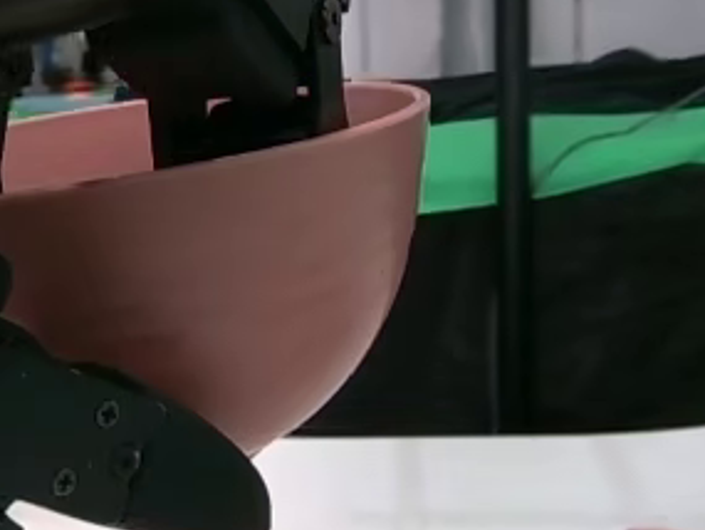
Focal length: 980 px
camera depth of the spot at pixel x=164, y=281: 4.8 in
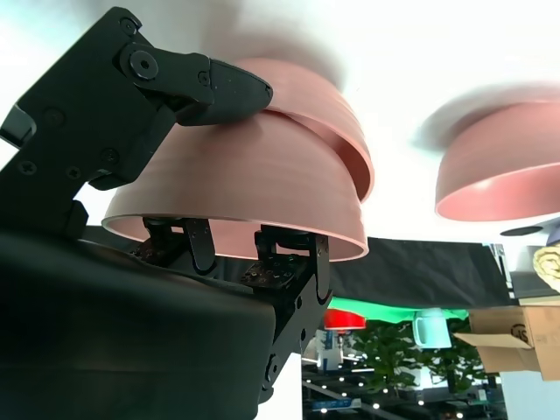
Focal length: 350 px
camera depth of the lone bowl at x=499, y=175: 7.8 in
